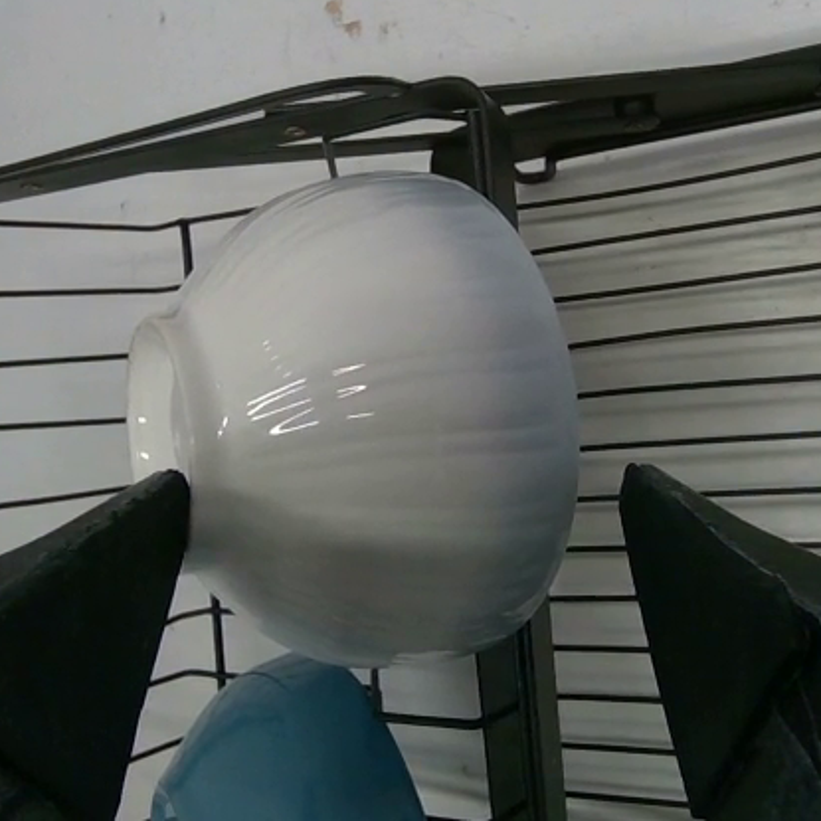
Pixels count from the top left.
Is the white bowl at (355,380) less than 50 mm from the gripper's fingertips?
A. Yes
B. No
A.
